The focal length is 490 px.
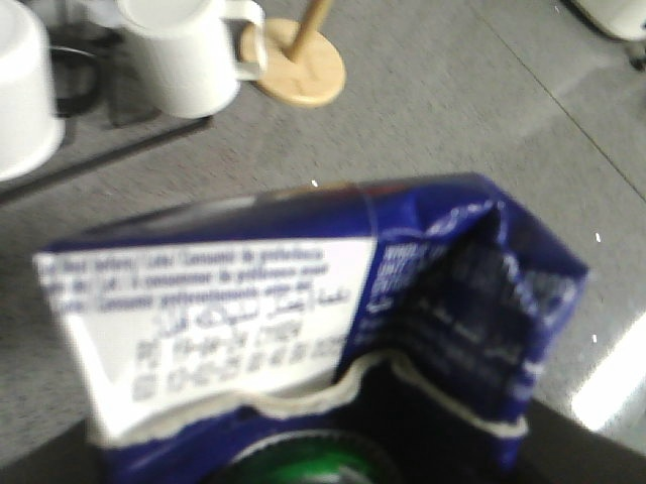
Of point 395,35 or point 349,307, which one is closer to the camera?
point 349,307

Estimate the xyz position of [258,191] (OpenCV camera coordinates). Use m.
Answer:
(-0.064, -0.028, 0.488)

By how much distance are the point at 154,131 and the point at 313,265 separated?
446mm

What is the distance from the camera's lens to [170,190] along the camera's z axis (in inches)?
17.98

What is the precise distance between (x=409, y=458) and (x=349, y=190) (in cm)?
4.6

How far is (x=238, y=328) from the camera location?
63 mm

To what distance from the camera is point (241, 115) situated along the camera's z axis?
52.6cm

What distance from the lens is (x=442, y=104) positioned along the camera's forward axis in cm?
63.7

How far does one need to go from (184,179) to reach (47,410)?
0.713 ft

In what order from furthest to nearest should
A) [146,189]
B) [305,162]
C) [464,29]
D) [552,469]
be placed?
[464,29]
[305,162]
[146,189]
[552,469]

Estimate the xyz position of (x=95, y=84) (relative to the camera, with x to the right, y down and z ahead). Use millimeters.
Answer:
(-215, -128, 470)

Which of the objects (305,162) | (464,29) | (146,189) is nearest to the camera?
(146,189)

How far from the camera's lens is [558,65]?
769 mm

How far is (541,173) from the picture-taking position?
63.8cm

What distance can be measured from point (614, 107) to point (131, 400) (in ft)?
2.88

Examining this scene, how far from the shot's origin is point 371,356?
0.257 feet

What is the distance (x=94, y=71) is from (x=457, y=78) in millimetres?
448

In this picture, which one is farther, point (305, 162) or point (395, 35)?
point (395, 35)

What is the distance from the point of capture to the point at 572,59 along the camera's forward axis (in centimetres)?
79.3

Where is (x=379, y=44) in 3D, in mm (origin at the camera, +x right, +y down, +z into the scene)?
(72, -228, 648)

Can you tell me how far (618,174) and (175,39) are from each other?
0.62 m

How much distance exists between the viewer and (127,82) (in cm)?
48.6

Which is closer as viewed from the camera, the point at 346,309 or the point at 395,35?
the point at 346,309
